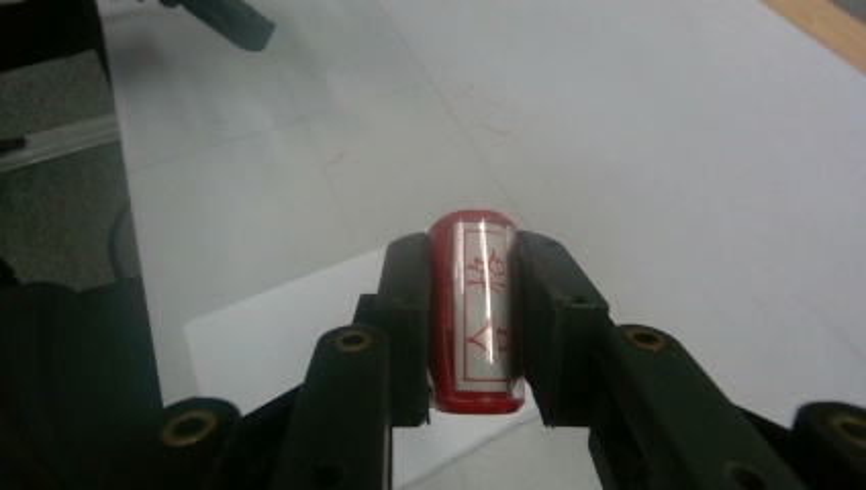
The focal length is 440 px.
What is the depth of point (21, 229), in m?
0.996
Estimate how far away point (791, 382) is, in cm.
20.9
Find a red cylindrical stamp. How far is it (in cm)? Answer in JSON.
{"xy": [476, 366], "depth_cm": 9.0}
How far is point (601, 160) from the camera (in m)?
0.275
